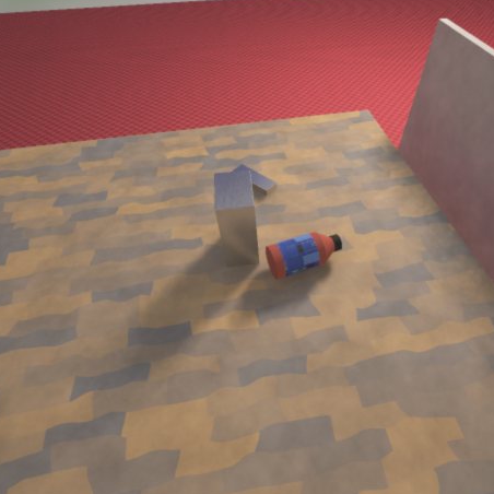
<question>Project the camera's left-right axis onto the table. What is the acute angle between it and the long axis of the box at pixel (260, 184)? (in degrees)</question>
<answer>44</answer>
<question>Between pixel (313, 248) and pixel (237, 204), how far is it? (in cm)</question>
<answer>15</answer>
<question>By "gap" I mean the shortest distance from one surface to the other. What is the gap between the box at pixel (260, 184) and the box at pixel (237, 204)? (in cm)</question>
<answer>10</answer>
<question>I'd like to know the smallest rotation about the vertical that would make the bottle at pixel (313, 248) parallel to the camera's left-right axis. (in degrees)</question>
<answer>18</answer>
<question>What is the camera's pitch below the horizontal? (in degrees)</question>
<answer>49</answer>
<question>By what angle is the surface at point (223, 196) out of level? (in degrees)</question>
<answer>0</answer>
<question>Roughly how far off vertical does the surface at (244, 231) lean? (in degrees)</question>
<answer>0</answer>
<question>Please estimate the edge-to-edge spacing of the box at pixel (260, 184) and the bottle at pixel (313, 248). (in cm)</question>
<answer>17</answer>
